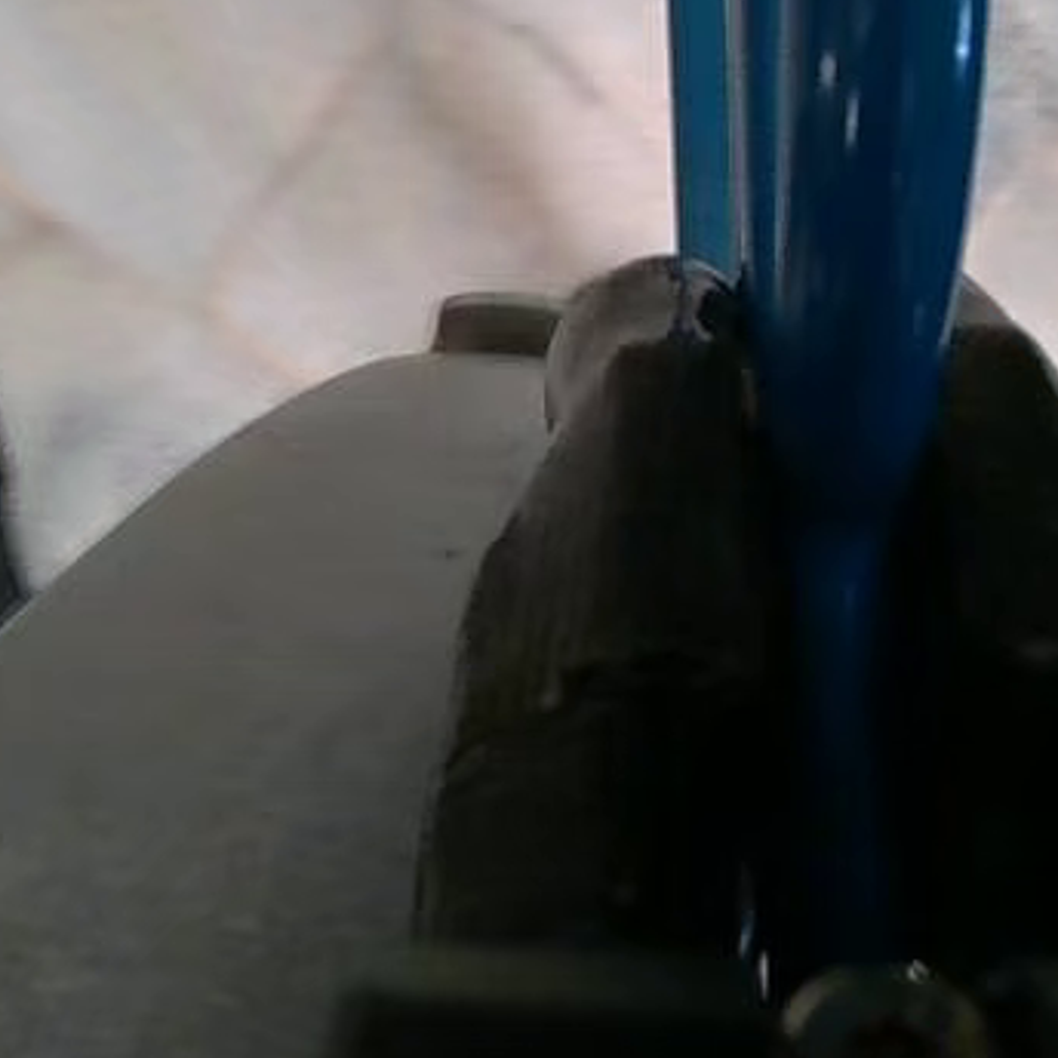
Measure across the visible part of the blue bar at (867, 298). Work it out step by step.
Physical size ≈ 1.1 cm
Edge pixels: (751, 291), (950, 303)
Apparent size = √((950 − 751)² + (303 − 291)²) = 199 px
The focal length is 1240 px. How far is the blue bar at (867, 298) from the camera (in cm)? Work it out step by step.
Distance from the camera = focal length × physical size / apparent size = 1240 × 1.1 / 199 = 6.9 cm
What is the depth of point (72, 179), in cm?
60.2
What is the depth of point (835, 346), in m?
0.06
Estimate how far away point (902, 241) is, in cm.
6.2
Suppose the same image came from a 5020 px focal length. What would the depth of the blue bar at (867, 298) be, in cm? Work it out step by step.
Distance from the camera = focal length × physical size / apparent size = 5020 × 1.1 / 199 = 27.7 cm
